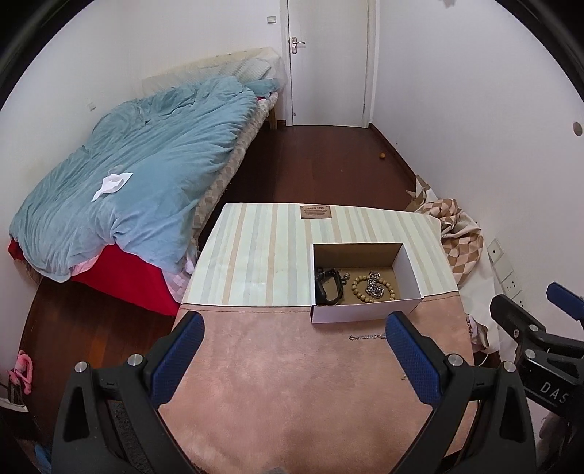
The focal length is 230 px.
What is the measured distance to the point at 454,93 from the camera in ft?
2.310

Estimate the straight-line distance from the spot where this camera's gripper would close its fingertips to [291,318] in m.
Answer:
0.249

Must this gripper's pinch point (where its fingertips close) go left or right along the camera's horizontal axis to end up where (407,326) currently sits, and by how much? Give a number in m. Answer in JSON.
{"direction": "right", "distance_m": 0.053}

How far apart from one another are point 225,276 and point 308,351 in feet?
0.701

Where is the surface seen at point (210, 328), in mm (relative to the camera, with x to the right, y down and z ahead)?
(-142, 140, 352)

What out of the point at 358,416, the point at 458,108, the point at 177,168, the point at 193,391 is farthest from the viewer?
the point at 458,108

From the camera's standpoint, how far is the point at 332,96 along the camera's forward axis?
192.0 cm

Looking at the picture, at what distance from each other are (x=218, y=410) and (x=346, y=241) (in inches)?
16.07

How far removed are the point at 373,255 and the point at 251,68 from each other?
211.9 cm

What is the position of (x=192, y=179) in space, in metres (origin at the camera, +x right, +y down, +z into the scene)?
(-0.249, -0.169, 0.500)

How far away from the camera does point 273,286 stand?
0.408 m

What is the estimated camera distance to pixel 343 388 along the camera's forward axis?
28.2cm

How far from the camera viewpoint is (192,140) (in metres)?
0.610

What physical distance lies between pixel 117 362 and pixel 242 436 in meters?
0.833

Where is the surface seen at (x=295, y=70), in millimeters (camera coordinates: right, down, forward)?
(27, -1750, 1705)

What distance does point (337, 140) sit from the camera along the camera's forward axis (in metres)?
1.904

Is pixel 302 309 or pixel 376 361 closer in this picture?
pixel 376 361

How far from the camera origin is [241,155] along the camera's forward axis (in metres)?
0.852

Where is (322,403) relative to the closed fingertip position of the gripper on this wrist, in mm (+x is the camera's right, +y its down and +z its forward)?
(43, 193, 137)

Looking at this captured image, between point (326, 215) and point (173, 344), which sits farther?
point (326, 215)

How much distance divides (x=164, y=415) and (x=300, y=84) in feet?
8.237

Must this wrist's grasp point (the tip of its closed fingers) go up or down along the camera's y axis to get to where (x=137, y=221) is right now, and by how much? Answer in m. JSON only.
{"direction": "up", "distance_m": 0.090}

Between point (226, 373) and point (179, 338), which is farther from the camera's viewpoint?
point (226, 373)

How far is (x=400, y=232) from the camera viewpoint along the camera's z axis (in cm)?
48.8

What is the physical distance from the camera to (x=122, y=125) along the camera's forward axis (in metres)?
1.130

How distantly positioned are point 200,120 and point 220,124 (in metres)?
0.116

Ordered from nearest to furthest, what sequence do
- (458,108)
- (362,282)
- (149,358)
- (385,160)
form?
1. (149,358)
2. (362,282)
3. (458,108)
4. (385,160)
